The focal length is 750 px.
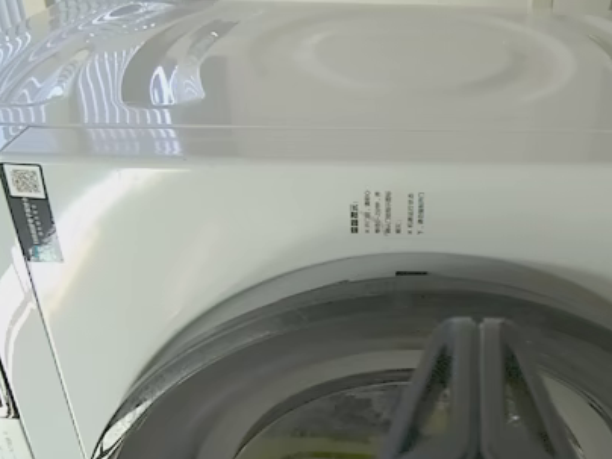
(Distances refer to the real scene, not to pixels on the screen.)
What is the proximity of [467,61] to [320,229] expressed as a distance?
20.3 centimetres

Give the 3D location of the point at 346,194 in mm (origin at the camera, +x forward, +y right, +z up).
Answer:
(435, 24, 20)

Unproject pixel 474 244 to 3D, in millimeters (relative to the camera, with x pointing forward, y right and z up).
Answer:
(439, 102, -9)

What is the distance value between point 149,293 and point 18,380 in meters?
0.124

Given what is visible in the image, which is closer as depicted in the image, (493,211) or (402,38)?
(493,211)

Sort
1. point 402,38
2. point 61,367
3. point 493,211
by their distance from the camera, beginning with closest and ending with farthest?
point 493,211
point 61,367
point 402,38

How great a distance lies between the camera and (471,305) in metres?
0.413

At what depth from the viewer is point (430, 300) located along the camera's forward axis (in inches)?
16.56

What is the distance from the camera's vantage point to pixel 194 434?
50.9 centimetres

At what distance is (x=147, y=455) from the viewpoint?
20.33 inches

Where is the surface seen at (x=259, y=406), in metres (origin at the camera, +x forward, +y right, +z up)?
(0.498, -0.028, -0.115)

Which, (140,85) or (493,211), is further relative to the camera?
(140,85)

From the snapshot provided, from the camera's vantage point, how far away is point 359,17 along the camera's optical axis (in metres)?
0.667

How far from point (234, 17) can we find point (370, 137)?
0.909 feet

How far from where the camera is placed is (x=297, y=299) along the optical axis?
44.8 centimetres

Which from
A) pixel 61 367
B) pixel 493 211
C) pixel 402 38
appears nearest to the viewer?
pixel 493 211

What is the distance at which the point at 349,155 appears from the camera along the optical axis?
0.431 m

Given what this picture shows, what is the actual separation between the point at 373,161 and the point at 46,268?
21.3 cm

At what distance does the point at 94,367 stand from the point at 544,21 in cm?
46.3

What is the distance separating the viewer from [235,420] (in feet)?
1.663

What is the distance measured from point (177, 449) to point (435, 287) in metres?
0.216

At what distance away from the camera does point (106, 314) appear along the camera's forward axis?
19.66 inches

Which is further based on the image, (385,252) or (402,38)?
(402,38)
